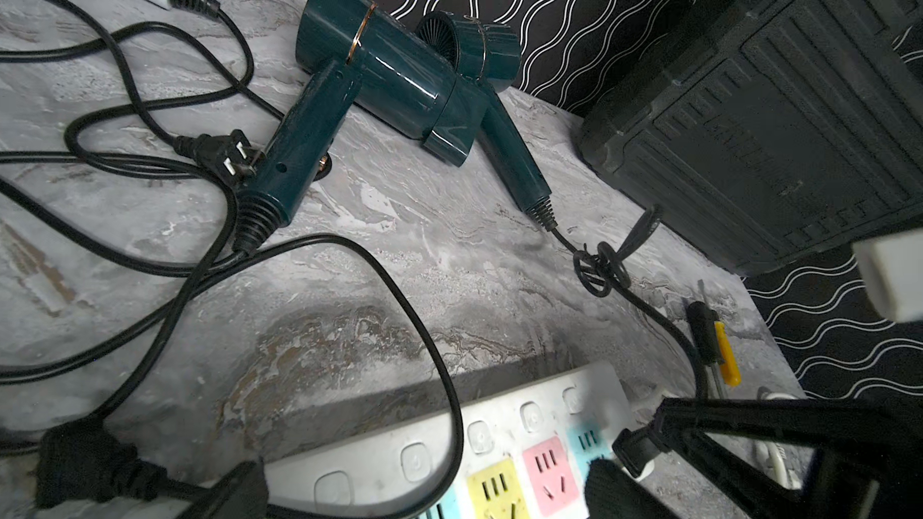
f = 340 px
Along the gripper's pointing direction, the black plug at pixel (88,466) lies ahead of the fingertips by 0.02 meters.
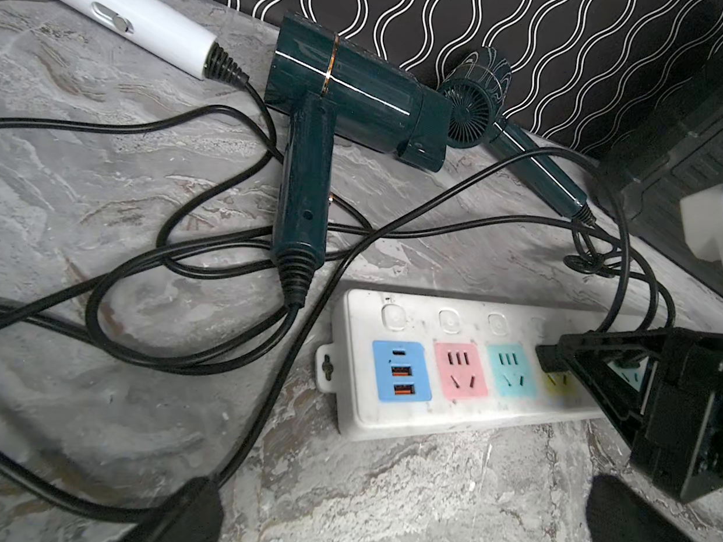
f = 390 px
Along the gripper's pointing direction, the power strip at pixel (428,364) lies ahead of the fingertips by 0.13 meters.
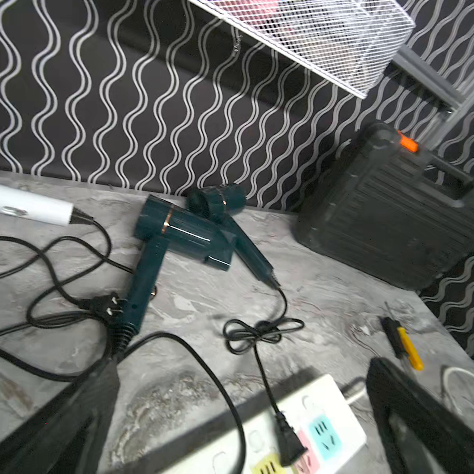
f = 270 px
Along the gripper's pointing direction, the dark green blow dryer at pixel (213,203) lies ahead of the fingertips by 0.38 meters.
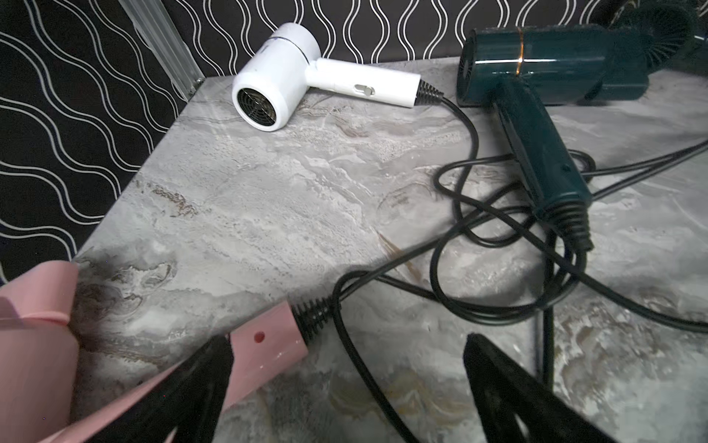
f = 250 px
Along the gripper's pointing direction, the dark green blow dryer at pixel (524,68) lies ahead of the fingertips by 0.19 meters.
